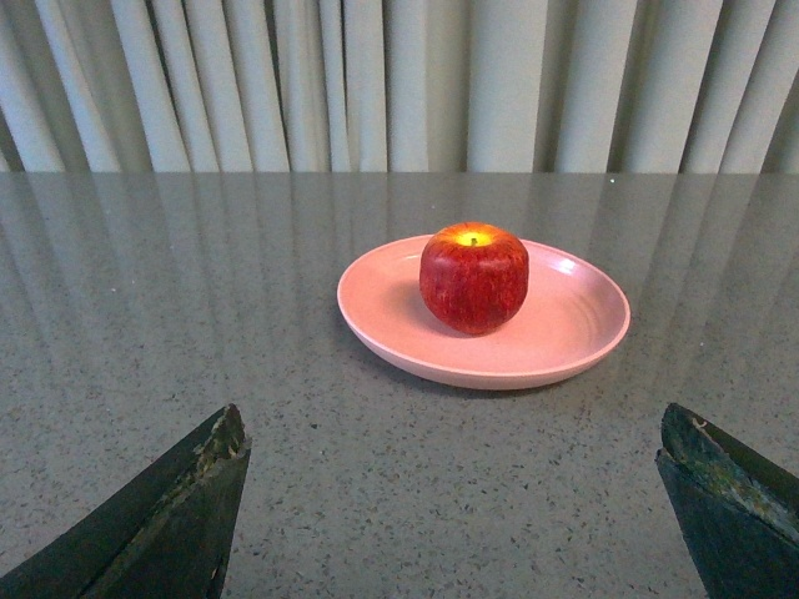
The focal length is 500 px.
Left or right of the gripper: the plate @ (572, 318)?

right

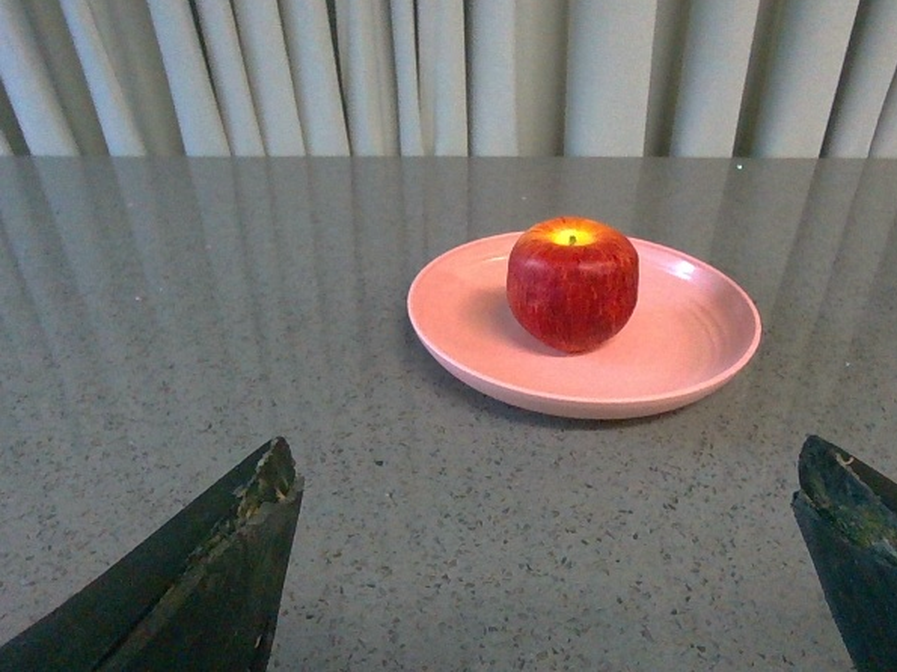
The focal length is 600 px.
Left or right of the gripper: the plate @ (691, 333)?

right

